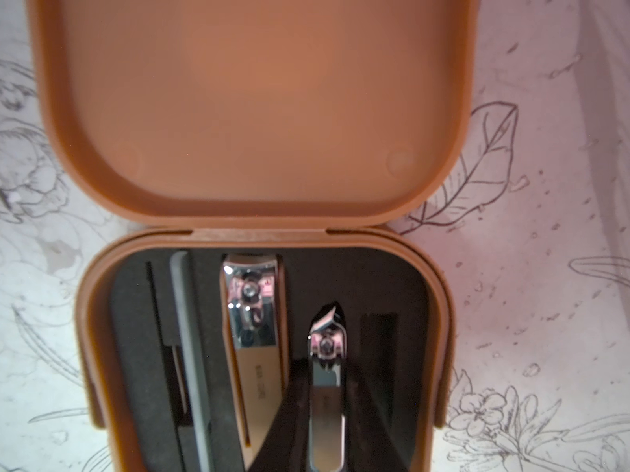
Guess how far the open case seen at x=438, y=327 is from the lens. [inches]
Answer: I'd say 3.3 in.
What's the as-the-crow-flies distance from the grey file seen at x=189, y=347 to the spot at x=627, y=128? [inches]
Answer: ~6.0 in
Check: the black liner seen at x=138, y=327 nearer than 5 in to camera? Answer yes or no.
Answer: yes
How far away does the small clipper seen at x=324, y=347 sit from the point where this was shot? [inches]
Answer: 3.3 in.
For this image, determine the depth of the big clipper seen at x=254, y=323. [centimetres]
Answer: 8.1 cm.
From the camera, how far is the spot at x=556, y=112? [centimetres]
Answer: The spot at x=556, y=112 sits about 7.9 cm away.
